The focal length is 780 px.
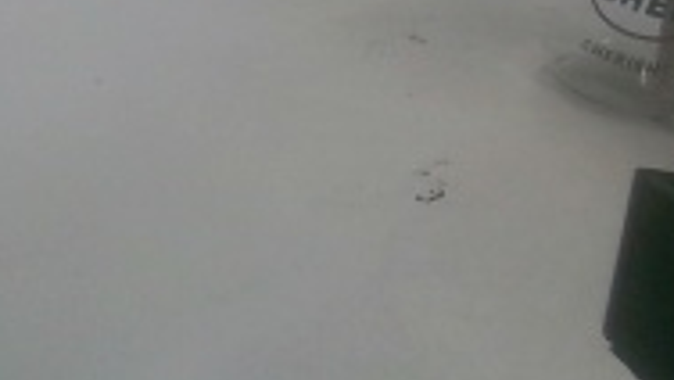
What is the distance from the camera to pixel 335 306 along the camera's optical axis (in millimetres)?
223

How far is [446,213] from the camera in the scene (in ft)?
0.894

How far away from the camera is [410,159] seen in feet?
0.972

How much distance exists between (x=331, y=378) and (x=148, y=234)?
69mm

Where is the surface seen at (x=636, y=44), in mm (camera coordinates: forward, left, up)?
(343, -117, 59)

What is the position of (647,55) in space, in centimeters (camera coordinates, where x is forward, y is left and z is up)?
(34.3, -12.1, 5.5)

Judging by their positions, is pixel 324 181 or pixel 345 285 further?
pixel 324 181

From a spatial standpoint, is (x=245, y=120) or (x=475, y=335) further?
(x=245, y=120)

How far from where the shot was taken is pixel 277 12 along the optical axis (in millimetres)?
379

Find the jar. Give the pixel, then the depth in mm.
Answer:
(672, 5), 326 mm

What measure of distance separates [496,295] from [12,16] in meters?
0.234

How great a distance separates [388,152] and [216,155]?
0.213 ft

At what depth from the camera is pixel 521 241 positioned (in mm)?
268

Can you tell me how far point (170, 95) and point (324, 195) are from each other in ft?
0.259

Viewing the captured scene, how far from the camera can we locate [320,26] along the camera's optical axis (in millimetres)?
376

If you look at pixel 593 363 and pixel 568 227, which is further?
pixel 568 227

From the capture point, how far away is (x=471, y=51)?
38.4 centimetres

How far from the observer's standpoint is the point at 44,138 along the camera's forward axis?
258 mm
